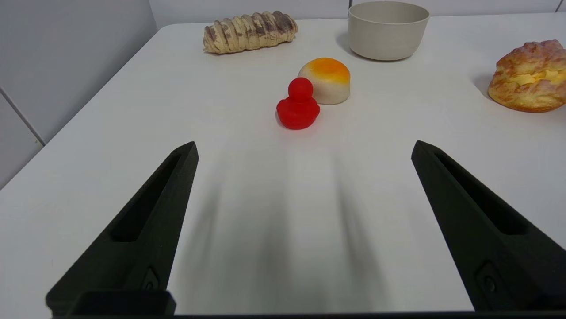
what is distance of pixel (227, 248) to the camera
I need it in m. 0.201 m
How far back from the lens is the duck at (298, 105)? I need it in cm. 29.2 cm
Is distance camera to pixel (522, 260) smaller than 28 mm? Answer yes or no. no
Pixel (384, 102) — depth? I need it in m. 0.339 m
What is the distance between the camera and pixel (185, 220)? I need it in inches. 8.7 in
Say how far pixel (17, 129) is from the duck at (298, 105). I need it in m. 0.274 m
